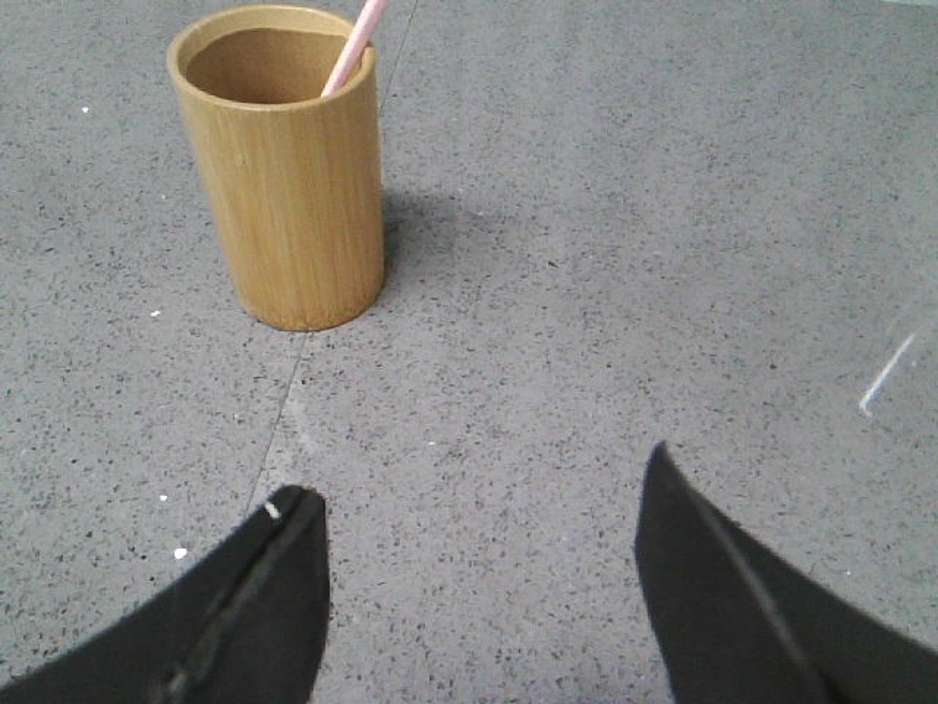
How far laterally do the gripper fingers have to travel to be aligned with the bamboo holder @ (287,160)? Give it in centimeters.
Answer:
left by 7.5cm
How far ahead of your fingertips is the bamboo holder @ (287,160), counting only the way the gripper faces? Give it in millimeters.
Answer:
approx. 195mm
